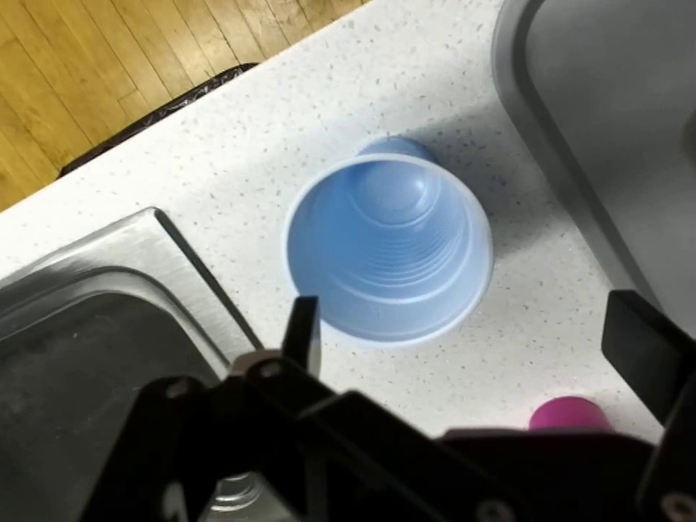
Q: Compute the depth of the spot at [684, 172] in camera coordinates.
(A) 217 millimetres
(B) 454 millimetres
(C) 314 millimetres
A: C
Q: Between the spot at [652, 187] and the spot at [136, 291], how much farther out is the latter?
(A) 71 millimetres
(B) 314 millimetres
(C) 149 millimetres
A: A
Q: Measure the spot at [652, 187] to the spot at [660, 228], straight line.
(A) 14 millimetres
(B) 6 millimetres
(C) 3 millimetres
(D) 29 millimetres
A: D
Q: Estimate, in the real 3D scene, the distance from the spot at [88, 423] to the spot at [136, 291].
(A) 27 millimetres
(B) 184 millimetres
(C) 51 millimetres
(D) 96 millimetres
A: B
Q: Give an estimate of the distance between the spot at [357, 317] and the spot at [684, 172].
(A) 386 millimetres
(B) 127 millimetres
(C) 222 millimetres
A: C
